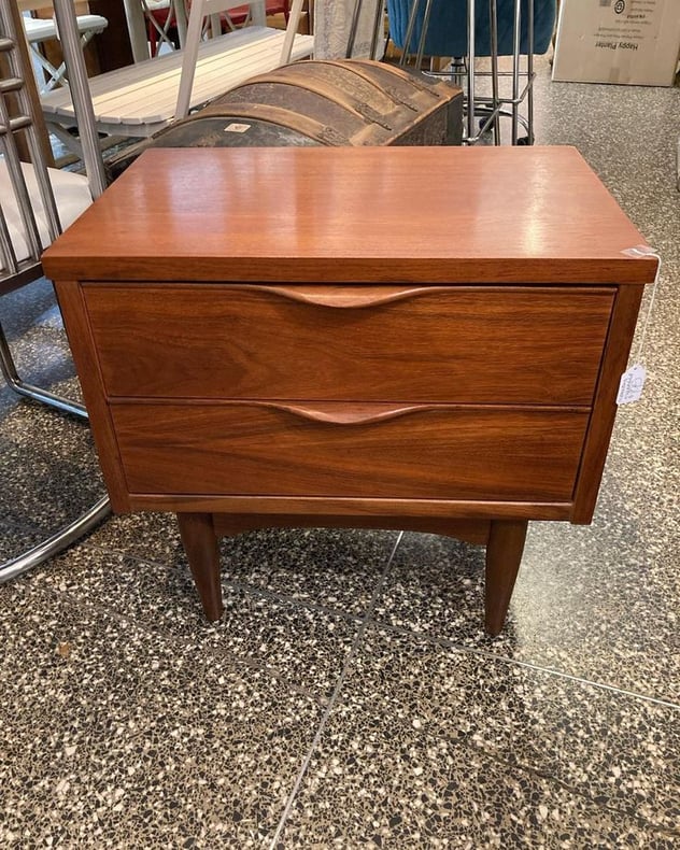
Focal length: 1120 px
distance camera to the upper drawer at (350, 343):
106 centimetres
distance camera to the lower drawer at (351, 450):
112 centimetres
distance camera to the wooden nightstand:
105 centimetres
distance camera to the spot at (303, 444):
112 centimetres
